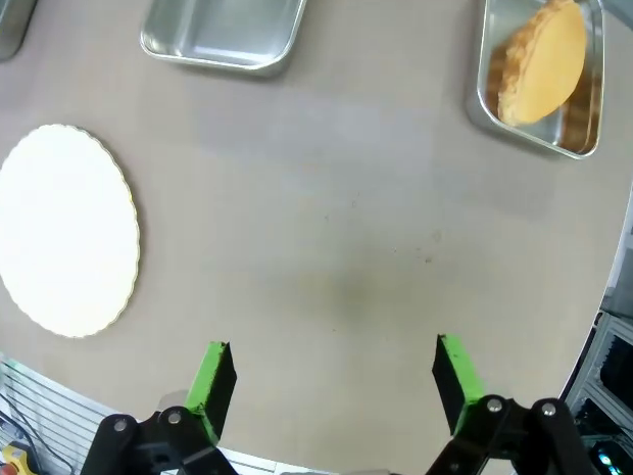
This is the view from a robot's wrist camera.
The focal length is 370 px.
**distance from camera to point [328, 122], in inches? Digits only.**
11.6

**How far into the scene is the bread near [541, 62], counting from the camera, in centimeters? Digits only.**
23.5

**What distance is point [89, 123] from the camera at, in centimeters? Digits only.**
30.1

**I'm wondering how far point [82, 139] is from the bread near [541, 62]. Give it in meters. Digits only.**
0.408

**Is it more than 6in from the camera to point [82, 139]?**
Yes.

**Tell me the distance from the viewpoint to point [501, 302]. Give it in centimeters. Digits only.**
30.6

